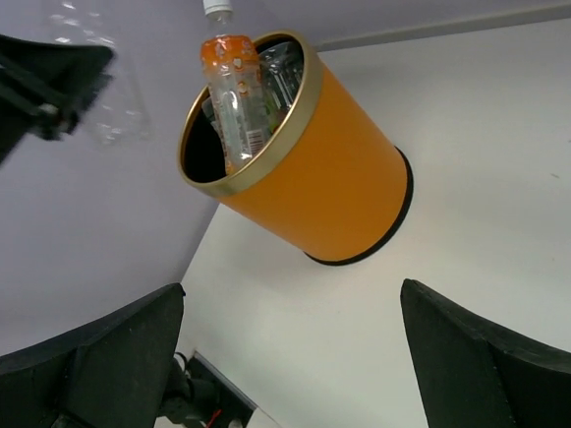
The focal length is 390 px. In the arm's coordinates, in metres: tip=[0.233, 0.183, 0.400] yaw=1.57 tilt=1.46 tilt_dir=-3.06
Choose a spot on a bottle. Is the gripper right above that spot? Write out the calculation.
Bottle: pixel (230, 59)
Spot straight below the gripper: (517, 409)
Offset right in the picture ≈ -0.129 m
Offset up in the picture ≈ 0.329 m
Picture right, in the arm's axes = (cos(yaw), sin(yaw)) = (cos(1.57), sin(1.57)) = (0.001, 1.000)
Picture up, in the arm's axes = (-sin(yaw), cos(yaw)) = (-1.000, 0.001)
Move = offset right × picture right + offset up × picture up = -0.129 × (0.001, 1.000) + 0.329 × (-1.000, 0.001) = (-0.329, -0.129) m
Target = tip + move = (0.233, 0.183) + (-0.329, -0.129) = (-0.096, 0.054) m
Distance to move = √((-0.329)² + (-0.129)²) = 0.353 m
Lined up (within 0.02 m)? 0.353 ≥ 0.02, so no
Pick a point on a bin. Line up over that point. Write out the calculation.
Bin: pixel (328, 184)
Spot straight below the gripper: (517, 409)
Offset right in the picture ≈ -0.108 m
Offset up in the picture ≈ 0.243 m
Picture right, in the arm's axes = (cos(yaw), sin(yaw)) = (cos(1.57), sin(1.57)) = (0.001, 1.000)
Picture up, in the arm's axes = (-sin(yaw), cos(yaw)) = (-1.000, 0.001)
Move = offset right × picture right + offset up × picture up = -0.108 × (0.001, 1.000) + 0.243 × (-1.000, 0.001) = (-0.243, -0.108) m
Target = tip + move = (0.233, 0.183) + (-0.243, -0.108) = (-0.010, 0.075) m
Distance to move = √((-0.243)² + (-0.108)²) = 0.266 m
Lined up already (within 0.02 m)? 0.266 ≥ 0.02, so no
